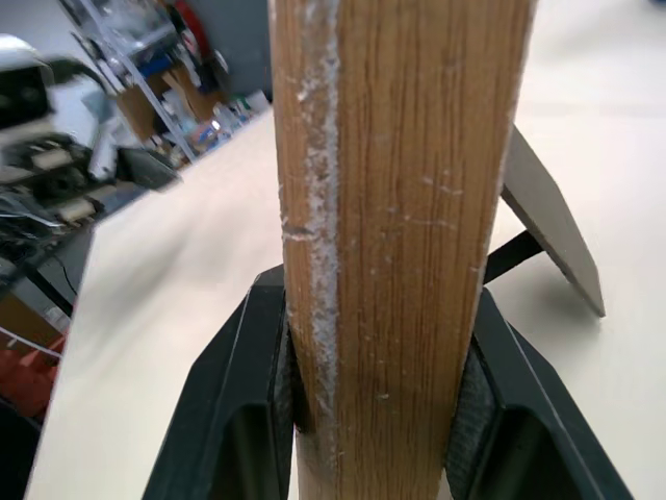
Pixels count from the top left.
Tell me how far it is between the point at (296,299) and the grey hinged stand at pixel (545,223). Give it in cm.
Just about 7.9 centimeters.
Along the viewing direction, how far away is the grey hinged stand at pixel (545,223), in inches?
The grey hinged stand at pixel (545,223) sits about 4.2 inches away.
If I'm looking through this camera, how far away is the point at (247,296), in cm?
7.2 centimeters.
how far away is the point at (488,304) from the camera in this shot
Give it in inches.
Roughly 2.9 inches.
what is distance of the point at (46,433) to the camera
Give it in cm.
Approximately 26.9 centimeters.
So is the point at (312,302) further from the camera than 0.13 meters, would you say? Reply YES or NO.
NO.
